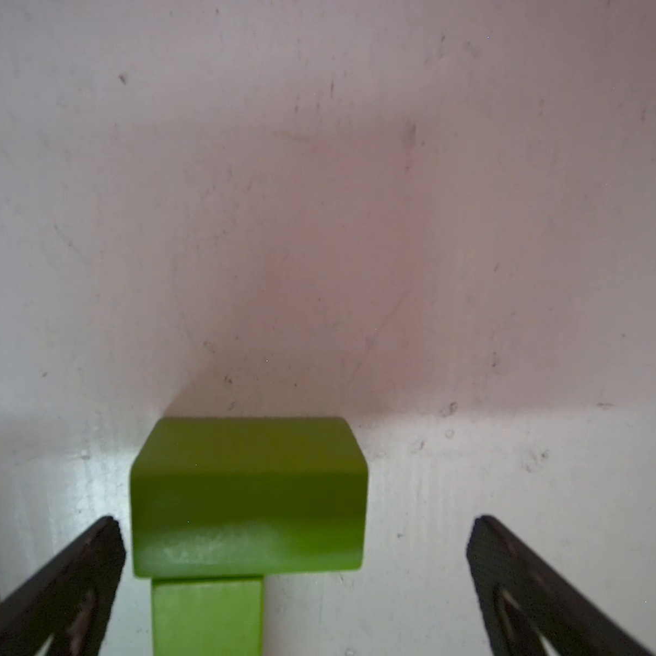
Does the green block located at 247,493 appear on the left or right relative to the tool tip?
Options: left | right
left
